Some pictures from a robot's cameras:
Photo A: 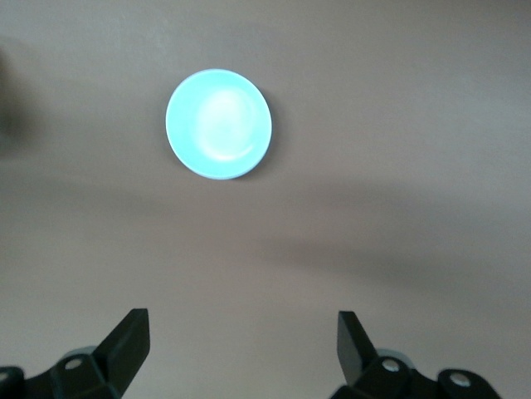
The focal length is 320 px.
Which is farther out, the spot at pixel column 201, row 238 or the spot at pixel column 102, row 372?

Of the pair the spot at pixel column 201, row 238 and the spot at pixel column 102, row 372, the one farther out is the spot at pixel column 201, row 238.

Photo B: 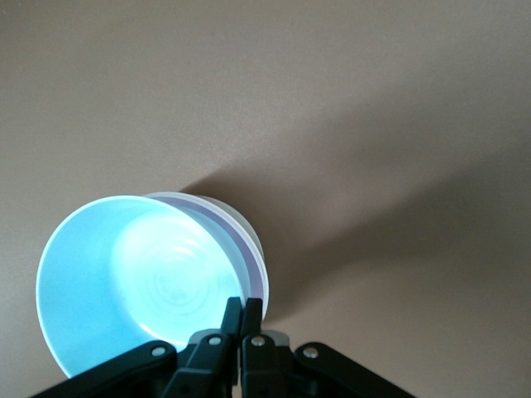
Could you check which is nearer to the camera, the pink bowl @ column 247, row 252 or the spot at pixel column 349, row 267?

Out of the pink bowl @ column 247, row 252 and the spot at pixel column 349, row 267, closest to the camera is the pink bowl @ column 247, row 252.

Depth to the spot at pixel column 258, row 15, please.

Seen from the camera, the spot at pixel column 258, row 15 lies at a depth of 20.7 cm.

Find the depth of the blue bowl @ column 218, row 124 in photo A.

From where the picture was taken, the blue bowl @ column 218, row 124 in photo A is about 39.8 cm away.

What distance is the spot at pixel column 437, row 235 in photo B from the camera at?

From where the picture was taken, the spot at pixel column 437, row 235 in photo B is about 21.4 cm away.

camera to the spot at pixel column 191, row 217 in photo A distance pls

Measured from the camera, the spot at pixel column 191, row 217 in photo A is 43.6 cm away.

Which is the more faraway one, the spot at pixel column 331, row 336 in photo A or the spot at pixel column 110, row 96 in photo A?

In terms of distance to the camera, between the spot at pixel column 331, row 336 in photo A and the spot at pixel column 110, row 96 in photo A the larger belongs to the spot at pixel column 331, row 336 in photo A.

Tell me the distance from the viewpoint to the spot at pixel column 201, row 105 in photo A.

From where the picture was taken, the spot at pixel column 201, row 105 in photo A is about 39.0 cm away.

